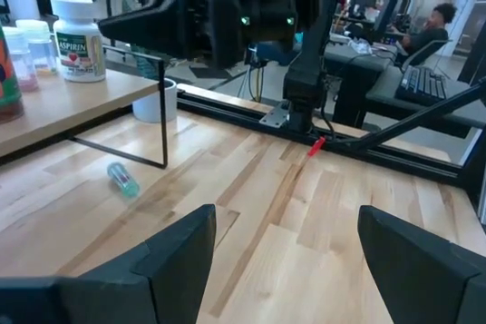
Q1. Would the small green-capped vial at (122,179) be right of centre in a horizontally flipped copy of this image? Answer in JSON.
A1. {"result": "yes"}

Q2. If a conveyor moved the white aspirin bottle at (78,41) sideways until it reached the gripper, would it carry the white aspirin bottle at (78,41) right or left in the camera image? Answer in JSON.
A2. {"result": "right"}

Q3. Zoomed in at the top of this image and scrolling down, which of the white aspirin bottle at (78,41) or the small green-capped vial at (122,179) comes into view first? Answer in JSON.
A3. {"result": "the white aspirin bottle"}

